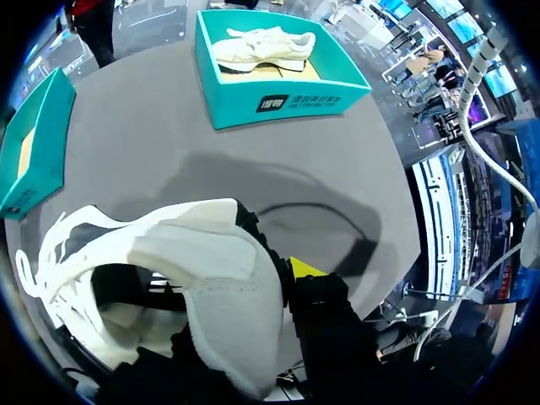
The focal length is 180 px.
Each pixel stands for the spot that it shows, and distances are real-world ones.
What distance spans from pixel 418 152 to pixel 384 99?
1.119 meters

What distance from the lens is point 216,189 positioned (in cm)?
32.4

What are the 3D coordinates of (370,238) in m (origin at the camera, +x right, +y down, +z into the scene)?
(0.273, 0.124, 0.441)

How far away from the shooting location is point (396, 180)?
0.533 m

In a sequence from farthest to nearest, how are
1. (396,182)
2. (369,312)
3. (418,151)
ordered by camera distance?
(418,151), (396,182), (369,312)

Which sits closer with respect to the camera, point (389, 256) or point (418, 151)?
point (389, 256)

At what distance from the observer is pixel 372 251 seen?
0.437 meters

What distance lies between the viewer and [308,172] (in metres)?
0.400

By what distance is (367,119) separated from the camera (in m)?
0.530

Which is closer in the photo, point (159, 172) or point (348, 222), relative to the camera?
point (159, 172)

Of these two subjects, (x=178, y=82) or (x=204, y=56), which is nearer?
(x=204, y=56)

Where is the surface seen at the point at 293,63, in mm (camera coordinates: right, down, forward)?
(54, -368, 404)

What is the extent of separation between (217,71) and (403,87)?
4.723 m

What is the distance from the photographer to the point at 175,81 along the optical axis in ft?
1.053

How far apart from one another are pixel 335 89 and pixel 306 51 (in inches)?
7.01

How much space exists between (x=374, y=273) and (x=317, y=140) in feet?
1.353

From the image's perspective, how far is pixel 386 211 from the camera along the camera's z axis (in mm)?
485

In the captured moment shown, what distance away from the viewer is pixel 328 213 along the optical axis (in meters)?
0.401

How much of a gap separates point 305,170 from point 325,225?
13.4 centimetres

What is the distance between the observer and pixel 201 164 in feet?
1.052

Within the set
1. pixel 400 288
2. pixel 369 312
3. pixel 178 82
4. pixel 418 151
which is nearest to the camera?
pixel 178 82

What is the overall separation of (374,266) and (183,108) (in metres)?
0.638

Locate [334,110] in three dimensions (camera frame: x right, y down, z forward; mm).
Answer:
(165, -230, 430)
